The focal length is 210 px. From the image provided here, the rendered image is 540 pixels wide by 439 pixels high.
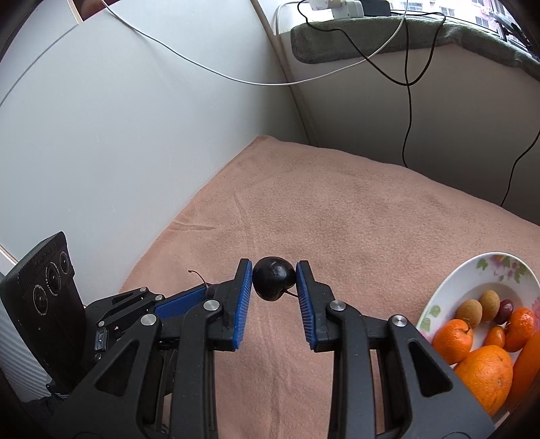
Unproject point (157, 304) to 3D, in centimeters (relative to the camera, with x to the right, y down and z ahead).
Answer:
(-9.0, 7.1, 13.4)

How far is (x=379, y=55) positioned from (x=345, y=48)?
0.060m

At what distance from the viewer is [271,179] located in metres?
0.314

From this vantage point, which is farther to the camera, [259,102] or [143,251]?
[259,102]

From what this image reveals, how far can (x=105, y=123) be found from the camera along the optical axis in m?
0.194

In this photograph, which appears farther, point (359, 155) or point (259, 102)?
point (359, 155)

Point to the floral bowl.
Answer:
(449, 287)

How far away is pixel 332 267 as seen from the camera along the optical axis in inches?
7.77

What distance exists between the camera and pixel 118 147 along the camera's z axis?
222mm

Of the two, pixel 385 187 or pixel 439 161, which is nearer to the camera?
pixel 385 187

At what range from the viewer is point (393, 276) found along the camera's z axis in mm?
166

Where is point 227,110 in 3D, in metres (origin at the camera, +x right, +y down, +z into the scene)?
(-0.078, -0.184, 0.334)

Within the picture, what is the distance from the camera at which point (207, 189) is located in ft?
1.153

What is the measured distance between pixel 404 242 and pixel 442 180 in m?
0.252

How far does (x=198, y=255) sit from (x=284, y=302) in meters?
0.143

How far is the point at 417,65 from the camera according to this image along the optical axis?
0.191 metres

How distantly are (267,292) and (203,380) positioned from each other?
2.89 inches

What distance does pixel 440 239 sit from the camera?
6.38 inches
